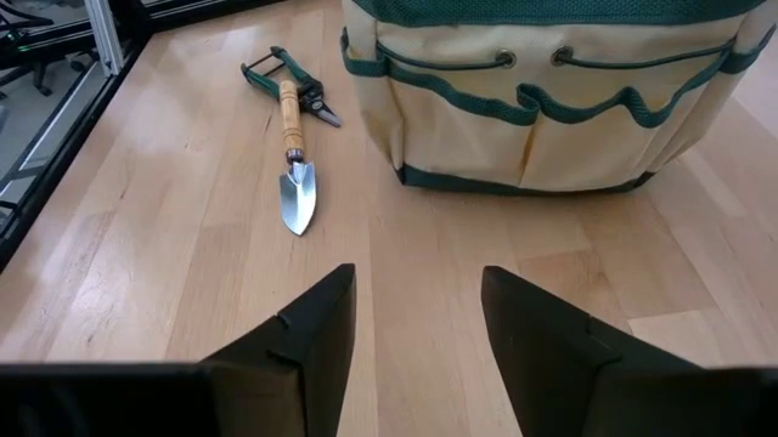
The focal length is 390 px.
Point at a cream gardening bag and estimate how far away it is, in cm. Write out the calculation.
Location: (530, 96)
Edge pixels: (358, 97), (727, 97)
Span in the image = 727 − 358 = 369 px
Physical span ≈ 18.6 cm
Distance = focal length × physical span / span in the image = 390 × 18.6 / 369 = 19.7 cm
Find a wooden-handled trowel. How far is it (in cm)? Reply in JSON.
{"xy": [298, 177], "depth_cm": 32.2}
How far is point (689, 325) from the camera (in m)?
0.202
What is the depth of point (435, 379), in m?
0.211
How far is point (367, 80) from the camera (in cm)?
21.5
